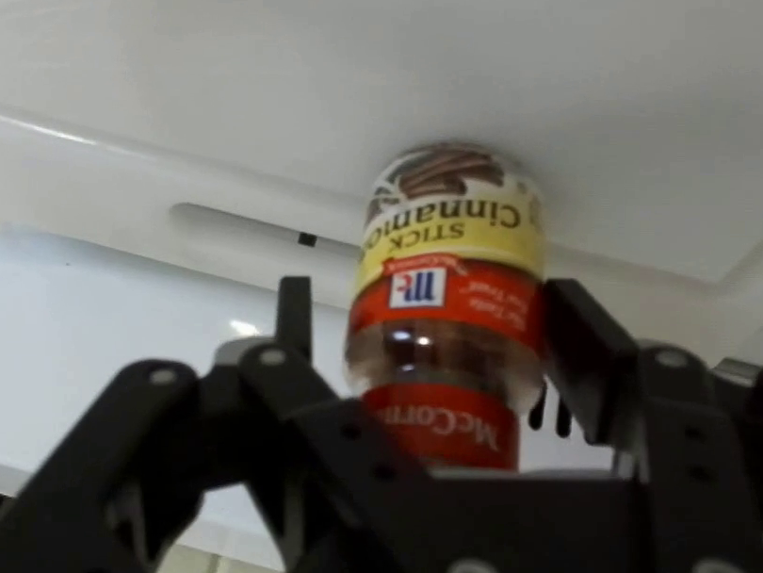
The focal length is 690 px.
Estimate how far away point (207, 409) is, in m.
0.116
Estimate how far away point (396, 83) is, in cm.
16.3
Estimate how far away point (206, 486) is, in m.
0.120
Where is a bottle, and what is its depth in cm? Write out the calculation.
Position in the image: (441, 354)
Endpoints: (355, 299), (540, 310)
Size in pixels = √((540 − 355)² + (310 − 299)²) = 185 px
Real size ≈ 3.9 cm
Distance = focal length × real size / size in pixels = 690 × 3.9 / 185 = 14.5 cm
